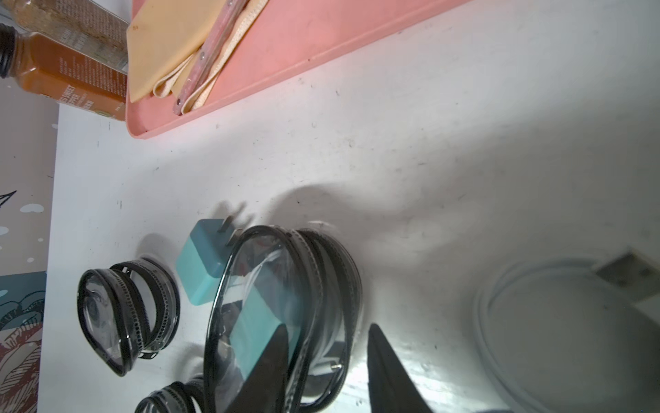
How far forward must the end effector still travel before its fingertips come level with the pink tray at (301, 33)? 5.1 in.
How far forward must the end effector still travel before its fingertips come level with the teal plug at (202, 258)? 2.5 in.
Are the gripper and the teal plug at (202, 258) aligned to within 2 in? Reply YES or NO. NO.
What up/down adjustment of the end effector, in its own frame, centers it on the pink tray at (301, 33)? Up: 4.5 in.
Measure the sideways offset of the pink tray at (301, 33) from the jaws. Left: 0.8 in.
